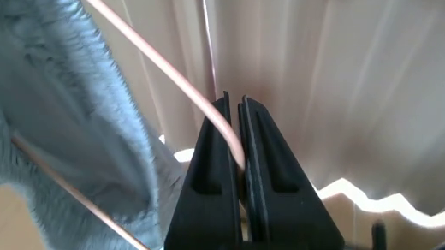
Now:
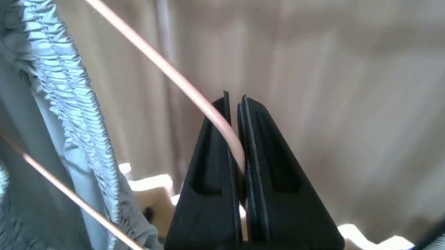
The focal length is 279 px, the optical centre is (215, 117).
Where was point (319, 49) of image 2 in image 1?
[381, 2]
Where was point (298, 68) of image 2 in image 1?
[353, 26]
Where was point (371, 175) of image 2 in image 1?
[429, 145]
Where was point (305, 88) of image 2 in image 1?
[360, 49]
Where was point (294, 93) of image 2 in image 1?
[347, 56]
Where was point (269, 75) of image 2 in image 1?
[319, 36]
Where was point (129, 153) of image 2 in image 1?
[166, 124]
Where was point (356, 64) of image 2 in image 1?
[425, 18]
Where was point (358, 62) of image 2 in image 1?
[428, 15]
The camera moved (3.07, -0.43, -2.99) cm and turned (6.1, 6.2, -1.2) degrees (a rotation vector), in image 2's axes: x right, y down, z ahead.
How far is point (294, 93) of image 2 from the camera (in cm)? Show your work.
Match in image 1: (347, 56)
Lens distortion: small
Corrected for the turn = (347, 56) rotated by (-6.1, -6.2, 1.2) degrees = (311, 91)
Disparity in x = 311 - 294 = 17 px
Pixels from centre = 311 - 215 = 96 px
Depth = (focal length × move right - pixels from centre × move ahead) / disparity = (279 × 3.07 - 96 × (-2.99)) / 17 = (856.53 - (-287.04)) / 17 = 1143.57 / 17 = 67.3 cm
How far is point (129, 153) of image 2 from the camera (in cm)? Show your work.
Match in image 1: (166, 124)
Lens distortion: small
Corrected for the turn = (166, 124) rotated by (-6.1, -6.2, 1.2) degrees = (133, 153)
Disparity in x = 133 - 129 = 4 px, too small to triangulate
Estimated depth ≈ 99.3 cm
